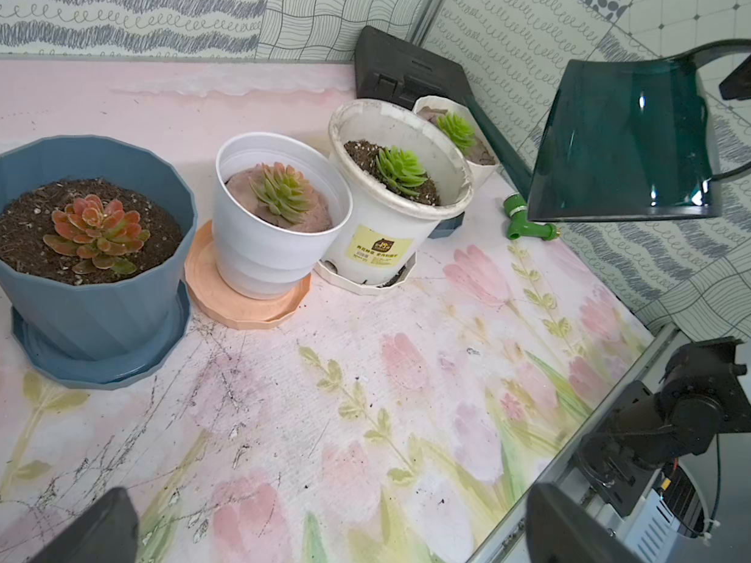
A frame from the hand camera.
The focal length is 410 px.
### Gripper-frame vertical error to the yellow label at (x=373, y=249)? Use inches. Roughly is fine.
down: 3

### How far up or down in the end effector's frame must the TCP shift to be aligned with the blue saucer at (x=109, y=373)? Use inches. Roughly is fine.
down: 5

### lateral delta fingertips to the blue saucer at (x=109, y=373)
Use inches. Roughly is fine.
left: 7

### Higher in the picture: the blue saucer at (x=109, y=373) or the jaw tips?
the blue saucer at (x=109, y=373)

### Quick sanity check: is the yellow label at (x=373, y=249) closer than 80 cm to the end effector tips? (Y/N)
Y

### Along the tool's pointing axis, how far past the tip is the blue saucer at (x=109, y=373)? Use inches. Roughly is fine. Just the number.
8

